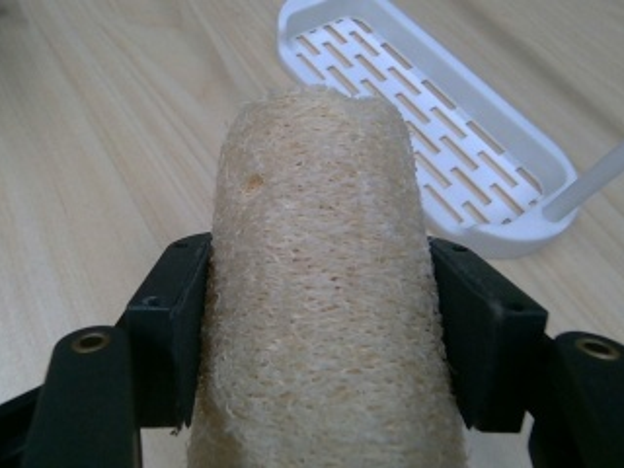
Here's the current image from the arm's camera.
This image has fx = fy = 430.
which farther the loofah sponge at (324,293) or the surface at (116,314)	the surface at (116,314)
nearer item, the surface at (277,61) vs the surface at (242,180)	the surface at (242,180)
distant one of the surface at (141,57), the surface at (426,307)	the surface at (141,57)
the surface at (184,133) camera distance	19 cm
depth at the surface at (201,164)	18 cm
